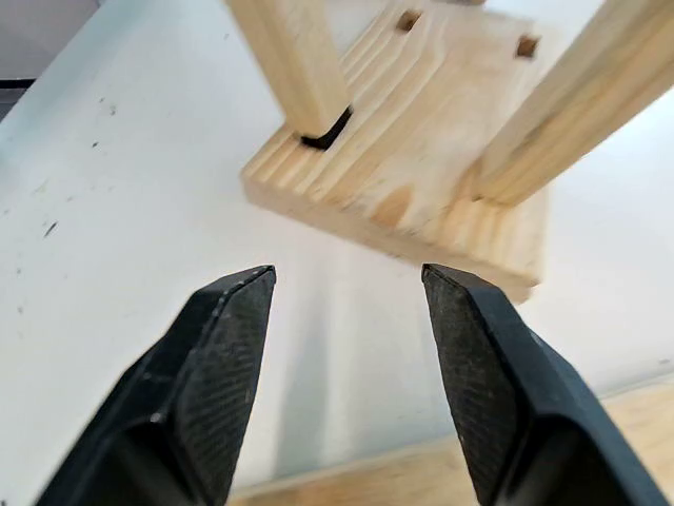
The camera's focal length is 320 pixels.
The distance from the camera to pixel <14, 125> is 20.4cm.
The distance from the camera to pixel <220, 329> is 6.5cm.
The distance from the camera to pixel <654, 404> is 11.5cm.
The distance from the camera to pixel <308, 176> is 15.7cm.
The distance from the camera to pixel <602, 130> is 9.9cm.
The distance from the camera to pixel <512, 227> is 14.1cm.
